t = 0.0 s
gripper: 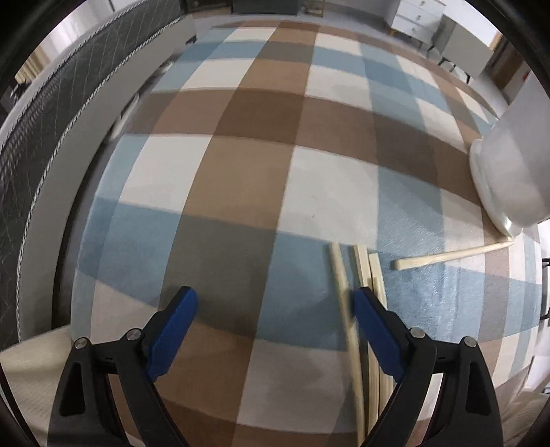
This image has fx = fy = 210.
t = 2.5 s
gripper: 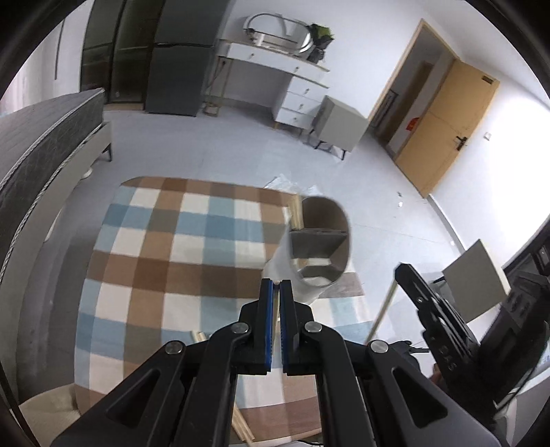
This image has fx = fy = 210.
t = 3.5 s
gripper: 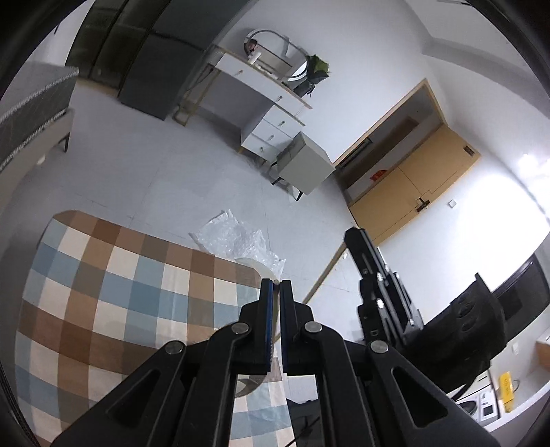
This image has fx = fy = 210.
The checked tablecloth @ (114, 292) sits 0.306 metres from the camera.
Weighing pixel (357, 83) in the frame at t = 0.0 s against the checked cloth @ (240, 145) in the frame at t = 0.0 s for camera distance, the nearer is the checked cloth @ (240, 145) in the frame at t = 0.0 s.
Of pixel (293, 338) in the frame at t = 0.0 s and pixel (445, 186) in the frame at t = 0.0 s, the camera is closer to pixel (293, 338) in the frame at t = 0.0 s.
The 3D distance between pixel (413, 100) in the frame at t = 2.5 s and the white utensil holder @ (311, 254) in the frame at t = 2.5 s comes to 4.167 metres.
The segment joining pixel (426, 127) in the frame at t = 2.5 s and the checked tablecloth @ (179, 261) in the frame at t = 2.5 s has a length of 3.199 metres.
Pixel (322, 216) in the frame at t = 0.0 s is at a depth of 0.127 metres.
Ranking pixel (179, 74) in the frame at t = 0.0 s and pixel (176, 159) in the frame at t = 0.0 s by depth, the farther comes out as pixel (179, 74) in the frame at t = 0.0 s.
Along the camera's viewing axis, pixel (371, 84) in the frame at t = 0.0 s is 0.165 metres out.
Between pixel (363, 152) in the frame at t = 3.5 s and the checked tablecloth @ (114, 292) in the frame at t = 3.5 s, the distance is 4.523 metres.
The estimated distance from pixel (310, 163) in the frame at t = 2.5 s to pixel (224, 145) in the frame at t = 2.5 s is 0.667 metres.
